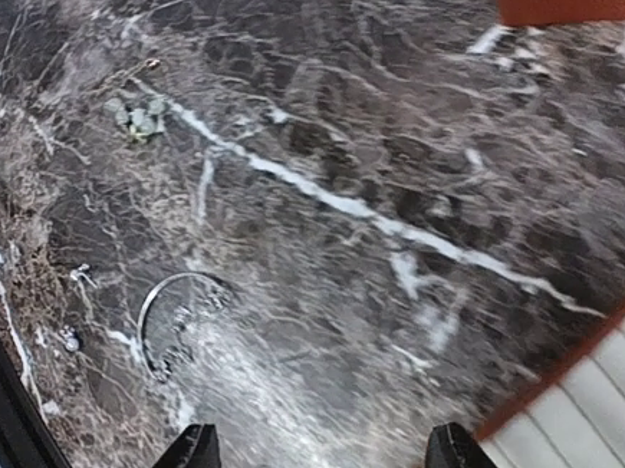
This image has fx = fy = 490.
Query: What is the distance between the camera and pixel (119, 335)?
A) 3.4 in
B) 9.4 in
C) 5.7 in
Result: B
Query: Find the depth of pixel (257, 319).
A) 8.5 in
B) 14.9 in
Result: A
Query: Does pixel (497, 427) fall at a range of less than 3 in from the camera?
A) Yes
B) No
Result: B
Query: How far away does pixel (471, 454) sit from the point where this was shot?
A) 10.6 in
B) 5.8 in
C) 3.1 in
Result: C
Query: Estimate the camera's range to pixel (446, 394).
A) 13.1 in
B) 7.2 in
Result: B
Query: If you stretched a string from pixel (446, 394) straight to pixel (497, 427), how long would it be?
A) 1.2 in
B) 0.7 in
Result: A
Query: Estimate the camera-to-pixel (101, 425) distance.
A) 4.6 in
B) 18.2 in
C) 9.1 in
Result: C
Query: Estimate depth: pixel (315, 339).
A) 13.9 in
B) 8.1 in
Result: B
